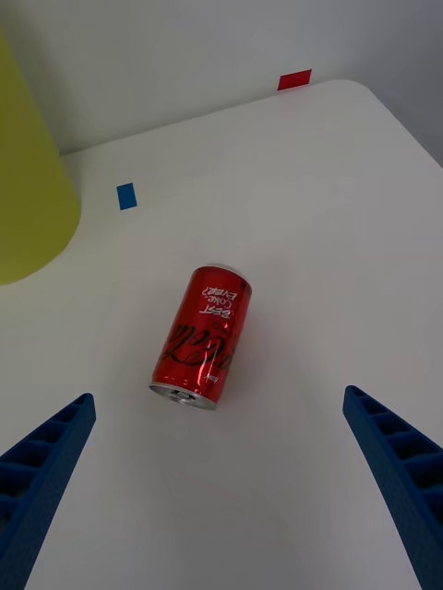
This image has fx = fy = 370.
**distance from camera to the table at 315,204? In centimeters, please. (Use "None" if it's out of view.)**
roughly 37.6 centimetres

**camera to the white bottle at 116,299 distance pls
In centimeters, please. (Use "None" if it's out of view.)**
None

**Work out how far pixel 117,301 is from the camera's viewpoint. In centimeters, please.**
roughly 34.0 centimetres

